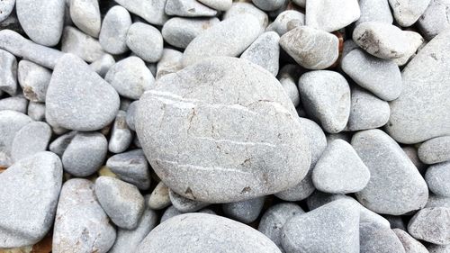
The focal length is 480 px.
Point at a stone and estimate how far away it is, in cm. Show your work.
Location: (220, 132)
Endpoints: (139, 109), (310, 159)
Size in pixels = sqrt((310 - 139)^2 + (159 - 109)^2) = 178 px
True size ≈ 13.5 cm
Distance from the camera = focal length * true size / size in pixels = 480 * 13.5 / 178 = 36.4 cm
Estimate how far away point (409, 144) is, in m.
0.437
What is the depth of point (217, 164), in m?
0.361
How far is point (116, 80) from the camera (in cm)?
42.4
